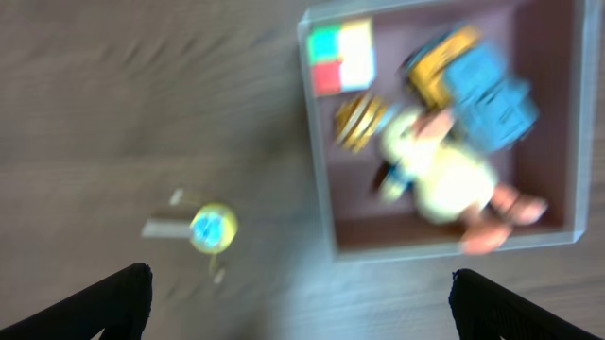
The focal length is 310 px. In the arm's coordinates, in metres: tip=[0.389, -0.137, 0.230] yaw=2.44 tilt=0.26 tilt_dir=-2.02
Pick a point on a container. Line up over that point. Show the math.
Container: at (543, 31)
Spot straight below the gripper: (317, 158)
Error right in the image ≈ 0.177 m
Error up in the image ≈ 0.113 m
Image right, in the arm's axes = (cos(yaw), sin(yaw)) = (cos(2.44), sin(2.44)) = (-0.764, 0.645)
Image up, in the arm's axes = (-sin(yaw), cos(yaw)) = (-0.645, -0.764)
Move = error right × image right + error up × image up = 0.177 × (-0.764, 0.645) + 0.113 × (-0.645, -0.764) = (-0.208, 0.028) m
Goal = tip + move = (0.389, -0.137) + (-0.208, 0.028) = (0.181, -0.109) m
Distance to move = √((-0.208)² + 0.028²) = 0.210 m
Lined up before the move (within 0.02 m)? 0.210 ≥ 0.02, so no
